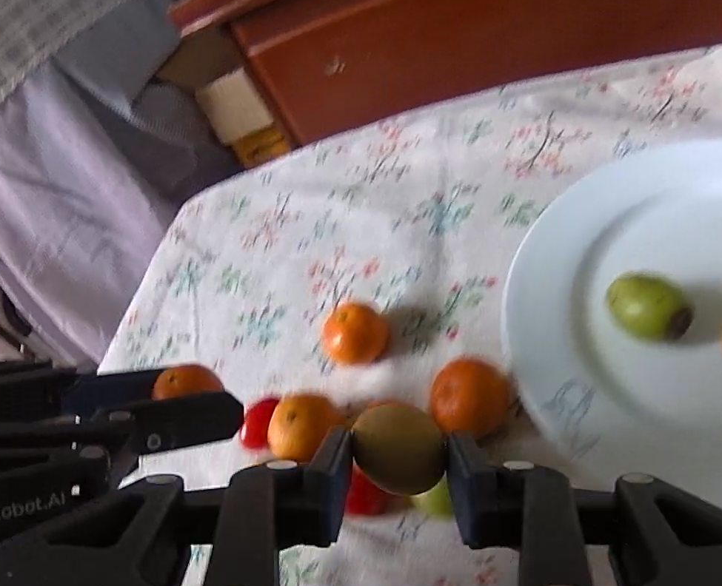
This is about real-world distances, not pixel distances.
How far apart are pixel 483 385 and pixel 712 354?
0.310 ft

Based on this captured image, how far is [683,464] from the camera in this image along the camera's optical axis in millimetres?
158

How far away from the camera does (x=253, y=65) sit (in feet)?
1.292

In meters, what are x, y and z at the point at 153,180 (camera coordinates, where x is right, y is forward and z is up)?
(-0.236, 0.586, 0.128)

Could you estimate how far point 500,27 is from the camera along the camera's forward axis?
33.2 centimetres

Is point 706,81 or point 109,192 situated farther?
point 109,192

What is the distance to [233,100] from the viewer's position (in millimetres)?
556

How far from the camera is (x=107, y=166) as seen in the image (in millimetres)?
544

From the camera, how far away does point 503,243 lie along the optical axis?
0.286m

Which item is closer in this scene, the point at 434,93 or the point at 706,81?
the point at 706,81

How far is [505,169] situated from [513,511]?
0.269m

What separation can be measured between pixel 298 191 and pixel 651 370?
0.969 ft

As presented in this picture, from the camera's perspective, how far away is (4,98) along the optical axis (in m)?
0.481

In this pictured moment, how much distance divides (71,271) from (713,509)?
27.28 inches

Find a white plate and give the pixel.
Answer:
[626,228]

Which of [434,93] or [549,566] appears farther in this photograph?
[434,93]

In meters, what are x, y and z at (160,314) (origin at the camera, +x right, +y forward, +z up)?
(-0.149, 0.390, -0.015)

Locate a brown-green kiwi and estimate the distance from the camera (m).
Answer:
(399,446), 0.135 m

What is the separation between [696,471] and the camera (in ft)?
0.506
